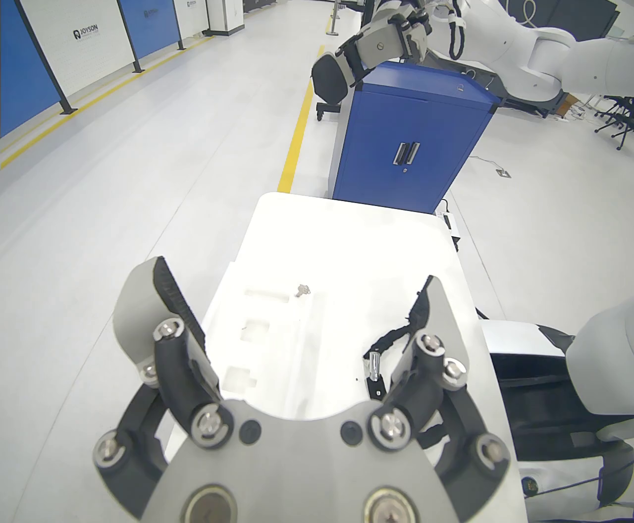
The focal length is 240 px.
Of pixel (470, 107) and the key located at (301, 289), which is a longer way from the camera? pixel (470, 107)
What's the z-distance of the blue cabinet located at (412, 142) from the camera? 1.12 m
The lock located at (391, 339) — depth? 0.48 m
Depth to pixel (266, 120), please. 2.46 m
Estimate depth: pixel (484, 101). 0.96 m
